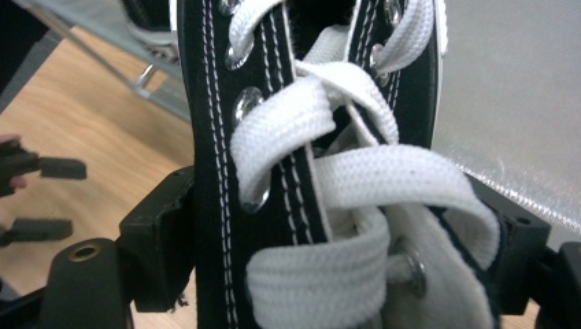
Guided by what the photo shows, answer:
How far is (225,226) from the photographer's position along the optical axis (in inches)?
2.46

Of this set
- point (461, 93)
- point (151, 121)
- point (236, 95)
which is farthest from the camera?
point (151, 121)

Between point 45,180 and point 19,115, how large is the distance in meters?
0.119

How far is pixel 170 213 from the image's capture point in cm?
6.8

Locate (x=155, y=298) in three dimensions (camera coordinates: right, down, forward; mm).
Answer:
(-30, 30, 66)

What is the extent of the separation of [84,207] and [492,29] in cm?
57.0

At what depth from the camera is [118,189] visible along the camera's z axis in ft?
1.272

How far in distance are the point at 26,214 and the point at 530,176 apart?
0.623m

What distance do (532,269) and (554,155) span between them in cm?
35.2

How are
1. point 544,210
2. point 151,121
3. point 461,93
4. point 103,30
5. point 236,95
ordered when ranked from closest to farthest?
point 236,95 → point 103,30 → point 544,210 → point 461,93 → point 151,121

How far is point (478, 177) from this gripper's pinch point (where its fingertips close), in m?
0.297

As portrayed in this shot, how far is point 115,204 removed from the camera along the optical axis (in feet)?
1.256

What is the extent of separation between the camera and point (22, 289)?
371mm

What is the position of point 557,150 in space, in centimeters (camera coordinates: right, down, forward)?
(29.3, -1.5, 32.5)

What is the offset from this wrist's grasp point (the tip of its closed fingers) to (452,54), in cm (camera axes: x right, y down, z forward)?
(19.4, -14.4, 25.6)

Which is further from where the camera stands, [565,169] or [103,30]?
[565,169]

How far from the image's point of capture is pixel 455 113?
35.1cm

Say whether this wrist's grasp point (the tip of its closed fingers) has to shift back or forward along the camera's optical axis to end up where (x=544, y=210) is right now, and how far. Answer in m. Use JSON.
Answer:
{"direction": "forward", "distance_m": 0.200}

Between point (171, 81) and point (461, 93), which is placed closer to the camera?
point (461, 93)

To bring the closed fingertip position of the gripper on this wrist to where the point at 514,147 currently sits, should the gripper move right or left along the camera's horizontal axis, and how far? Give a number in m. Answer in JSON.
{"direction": "right", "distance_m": 0.244}

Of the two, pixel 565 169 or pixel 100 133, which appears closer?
pixel 565 169

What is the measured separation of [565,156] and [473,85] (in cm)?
12.2

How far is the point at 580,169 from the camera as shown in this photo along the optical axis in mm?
317

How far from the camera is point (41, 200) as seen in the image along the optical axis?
0.399m

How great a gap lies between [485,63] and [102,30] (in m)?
0.401

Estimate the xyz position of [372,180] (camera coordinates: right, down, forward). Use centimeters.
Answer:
(1.4, 0.3, 5.2)

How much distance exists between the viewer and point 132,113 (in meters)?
0.414
